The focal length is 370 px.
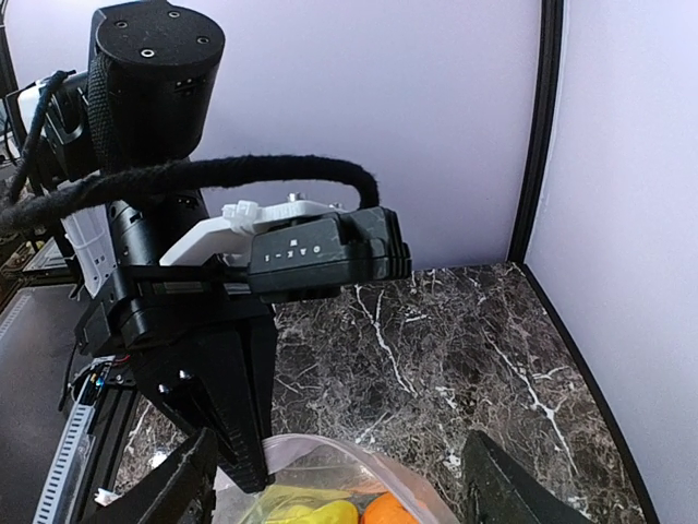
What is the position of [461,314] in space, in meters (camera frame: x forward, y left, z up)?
(0.623, -0.214, -0.091)

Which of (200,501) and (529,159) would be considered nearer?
(200,501)

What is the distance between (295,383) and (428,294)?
29.4cm

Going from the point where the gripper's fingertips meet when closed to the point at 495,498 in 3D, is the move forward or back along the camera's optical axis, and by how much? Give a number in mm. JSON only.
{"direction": "back", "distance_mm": 24}

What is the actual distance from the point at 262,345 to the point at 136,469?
0.425 meters

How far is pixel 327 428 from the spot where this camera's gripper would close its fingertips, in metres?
0.414

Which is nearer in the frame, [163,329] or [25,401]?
[163,329]

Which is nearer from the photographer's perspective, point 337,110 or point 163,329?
point 163,329

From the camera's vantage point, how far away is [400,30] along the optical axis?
0.515m

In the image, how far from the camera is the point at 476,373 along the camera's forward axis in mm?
521

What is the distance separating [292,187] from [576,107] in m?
0.519

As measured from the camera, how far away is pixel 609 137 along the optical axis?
1.421 ft

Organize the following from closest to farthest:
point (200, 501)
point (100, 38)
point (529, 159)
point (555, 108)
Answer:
point (200, 501), point (100, 38), point (555, 108), point (529, 159)

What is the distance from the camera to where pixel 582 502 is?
33.2 centimetres

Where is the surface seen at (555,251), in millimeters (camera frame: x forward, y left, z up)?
(626, -410, 21)

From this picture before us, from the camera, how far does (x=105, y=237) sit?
1.479 feet

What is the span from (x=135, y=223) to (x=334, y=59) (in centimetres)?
49.4

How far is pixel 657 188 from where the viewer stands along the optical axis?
1.151ft

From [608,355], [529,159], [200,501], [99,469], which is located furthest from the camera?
[529,159]

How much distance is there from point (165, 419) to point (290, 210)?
0.497m

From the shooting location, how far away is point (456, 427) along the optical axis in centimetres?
45.4

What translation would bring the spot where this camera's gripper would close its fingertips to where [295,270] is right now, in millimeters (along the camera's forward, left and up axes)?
(26, 14, 50)

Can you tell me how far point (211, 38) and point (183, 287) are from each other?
0.106 metres

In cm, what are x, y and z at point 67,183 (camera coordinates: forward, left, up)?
(37.1, 33.5, 9.7)

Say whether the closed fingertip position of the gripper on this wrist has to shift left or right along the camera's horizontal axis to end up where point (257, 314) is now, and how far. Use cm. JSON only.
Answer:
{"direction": "left", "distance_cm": 3.7}

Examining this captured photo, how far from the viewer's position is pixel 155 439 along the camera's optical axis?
452 millimetres

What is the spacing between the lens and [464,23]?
50.7 cm
